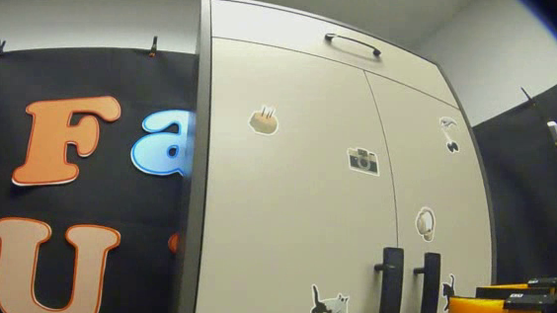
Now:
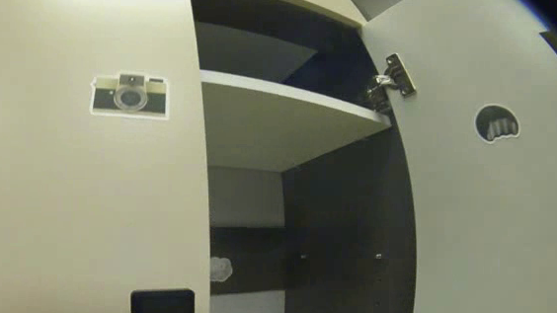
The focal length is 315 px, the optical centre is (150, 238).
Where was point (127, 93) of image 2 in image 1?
[364, 160]
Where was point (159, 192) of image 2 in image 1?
[380, 209]
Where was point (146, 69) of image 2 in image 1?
[368, 148]
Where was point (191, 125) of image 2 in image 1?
[388, 180]
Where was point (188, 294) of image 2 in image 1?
[400, 249]
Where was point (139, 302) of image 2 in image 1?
[387, 250]
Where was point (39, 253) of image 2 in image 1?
[338, 230]
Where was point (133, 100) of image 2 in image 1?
[366, 164]
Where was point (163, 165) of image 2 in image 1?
[380, 197]
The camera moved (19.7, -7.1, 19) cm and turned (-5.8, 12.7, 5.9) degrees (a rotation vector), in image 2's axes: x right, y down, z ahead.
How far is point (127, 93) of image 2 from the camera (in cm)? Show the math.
Same point in image 1: (364, 160)
Lens distortion: too large to triangulate
Estimated depth ≈ 17.5 cm
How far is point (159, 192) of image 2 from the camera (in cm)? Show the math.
Same point in image 1: (380, 209)
Lens distortion: too large to triangulate
Estimated depth ≈ 17.3 cm
